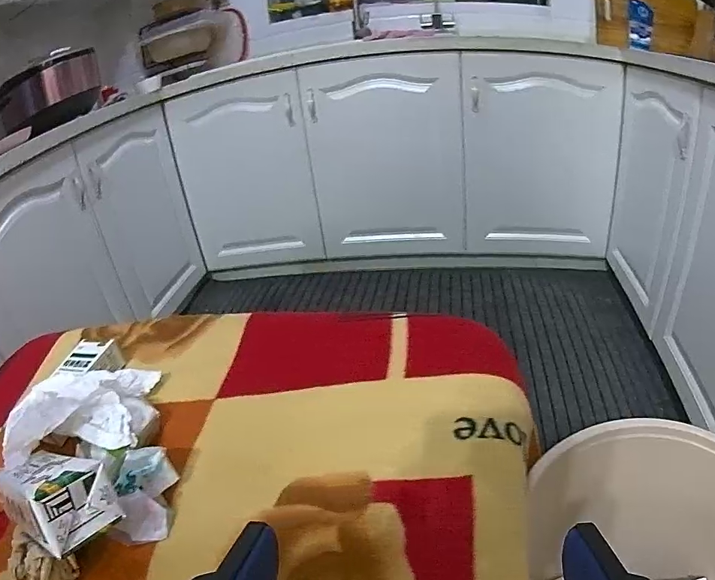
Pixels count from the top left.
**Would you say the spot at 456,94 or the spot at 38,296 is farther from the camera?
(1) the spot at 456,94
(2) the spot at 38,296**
1

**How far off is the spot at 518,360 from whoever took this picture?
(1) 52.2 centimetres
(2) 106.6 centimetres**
2

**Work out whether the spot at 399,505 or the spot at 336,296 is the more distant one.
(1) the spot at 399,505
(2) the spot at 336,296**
2

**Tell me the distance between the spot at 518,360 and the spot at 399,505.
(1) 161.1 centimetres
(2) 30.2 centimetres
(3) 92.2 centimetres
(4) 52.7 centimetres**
3

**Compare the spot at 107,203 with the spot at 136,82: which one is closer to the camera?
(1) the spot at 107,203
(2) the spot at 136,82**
1

